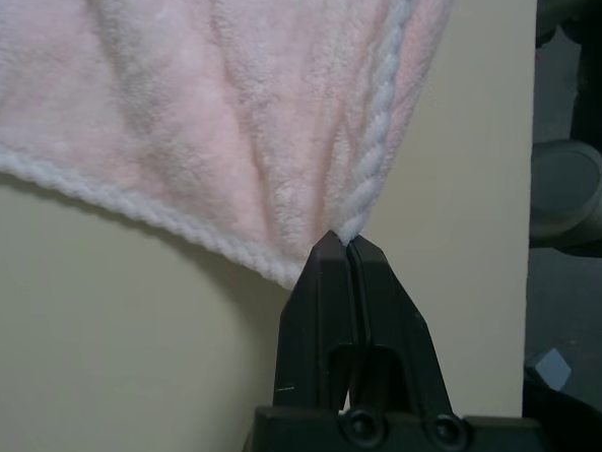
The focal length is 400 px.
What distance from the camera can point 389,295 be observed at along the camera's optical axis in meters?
0.09

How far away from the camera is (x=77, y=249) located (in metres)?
0.16

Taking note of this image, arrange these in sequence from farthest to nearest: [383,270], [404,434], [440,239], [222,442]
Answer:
[440,239] → [222,442] → [383,270] → [404,434]

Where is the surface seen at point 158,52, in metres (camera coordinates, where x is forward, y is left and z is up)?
(0.159, 0.056, 0.069)

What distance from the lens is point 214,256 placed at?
0.523ft

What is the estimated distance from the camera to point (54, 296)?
0.15 m

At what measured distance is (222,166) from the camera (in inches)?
6.10

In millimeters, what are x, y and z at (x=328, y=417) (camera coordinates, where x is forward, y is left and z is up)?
(61, -4, -30)

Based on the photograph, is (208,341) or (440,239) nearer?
(208,341)

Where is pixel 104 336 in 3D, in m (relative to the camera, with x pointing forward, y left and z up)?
(0.153, 0.075, -0.042)

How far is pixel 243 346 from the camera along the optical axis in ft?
0.51

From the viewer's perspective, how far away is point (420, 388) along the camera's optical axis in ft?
0.24

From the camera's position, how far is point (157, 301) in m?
0.16

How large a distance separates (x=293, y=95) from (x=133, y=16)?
0.249 feet

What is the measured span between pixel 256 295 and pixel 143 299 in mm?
44

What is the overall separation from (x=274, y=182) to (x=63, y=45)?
0.10 meters

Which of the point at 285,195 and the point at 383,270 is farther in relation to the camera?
the point at 285,195

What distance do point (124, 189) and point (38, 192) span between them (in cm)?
4.0

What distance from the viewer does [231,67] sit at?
0.16m

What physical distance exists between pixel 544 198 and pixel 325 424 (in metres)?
0.39

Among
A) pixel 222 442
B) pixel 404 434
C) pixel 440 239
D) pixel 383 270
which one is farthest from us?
pixel 440 239

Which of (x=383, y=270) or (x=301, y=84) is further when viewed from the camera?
(x=301, y=84)

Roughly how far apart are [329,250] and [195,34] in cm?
11.1
